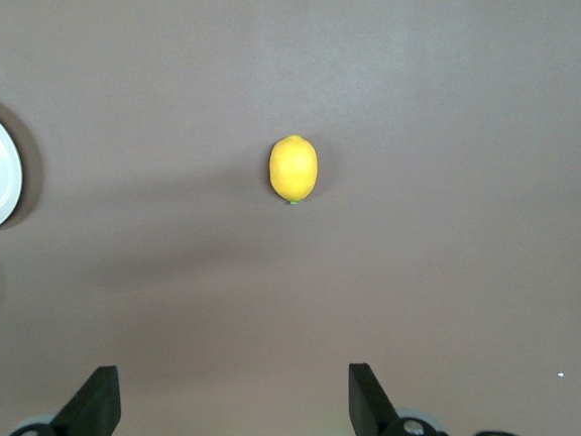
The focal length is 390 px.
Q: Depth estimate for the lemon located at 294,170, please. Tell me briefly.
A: Estimated at 48.6cm.
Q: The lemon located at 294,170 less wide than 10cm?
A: yes
